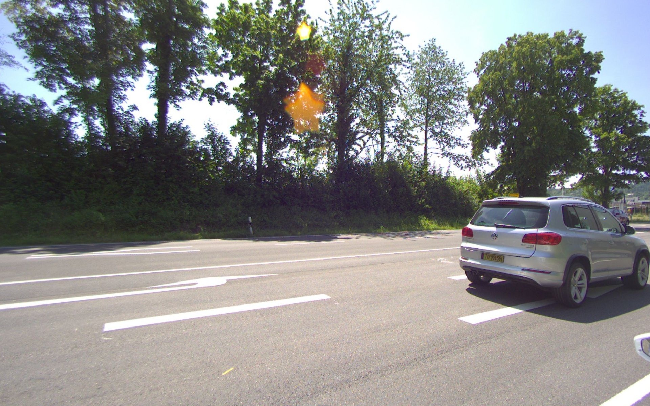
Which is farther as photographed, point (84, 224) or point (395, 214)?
point (395, 214)

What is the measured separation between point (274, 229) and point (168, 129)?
8.66 metres

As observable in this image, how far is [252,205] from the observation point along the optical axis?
2007 cm

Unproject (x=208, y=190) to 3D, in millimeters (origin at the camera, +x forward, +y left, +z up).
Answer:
(19109, 6844, 836)

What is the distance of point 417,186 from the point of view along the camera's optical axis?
29.2 meters

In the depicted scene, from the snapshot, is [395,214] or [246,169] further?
[395,214]

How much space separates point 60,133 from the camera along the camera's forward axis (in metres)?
15.5

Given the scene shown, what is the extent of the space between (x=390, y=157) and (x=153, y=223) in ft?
62.8

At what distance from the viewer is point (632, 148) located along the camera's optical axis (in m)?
44.4

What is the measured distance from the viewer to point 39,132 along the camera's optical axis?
15.5 metres

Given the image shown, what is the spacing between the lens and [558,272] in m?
4.99

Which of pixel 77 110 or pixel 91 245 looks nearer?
pixel 91 245

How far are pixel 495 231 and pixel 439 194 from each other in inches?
1047

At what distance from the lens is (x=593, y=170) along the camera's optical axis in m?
45.7

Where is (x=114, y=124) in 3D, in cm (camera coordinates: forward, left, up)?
(1777, 1138, 413)

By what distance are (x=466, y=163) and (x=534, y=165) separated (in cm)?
776

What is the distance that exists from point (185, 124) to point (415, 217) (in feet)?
57.9

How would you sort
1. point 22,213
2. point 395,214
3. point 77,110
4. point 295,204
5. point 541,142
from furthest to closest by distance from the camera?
point 541,142 → point 395,214 → point 295,204 → point 77,110 → point 22,213

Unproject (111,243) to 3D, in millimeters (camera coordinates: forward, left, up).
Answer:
(11131, 7196, -1232)

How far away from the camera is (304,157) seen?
85.0 ft

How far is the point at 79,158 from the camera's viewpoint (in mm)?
16592

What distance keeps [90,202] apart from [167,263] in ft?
37.2

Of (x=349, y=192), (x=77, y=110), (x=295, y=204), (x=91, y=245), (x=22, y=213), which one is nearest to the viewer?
(x=91, y=245)
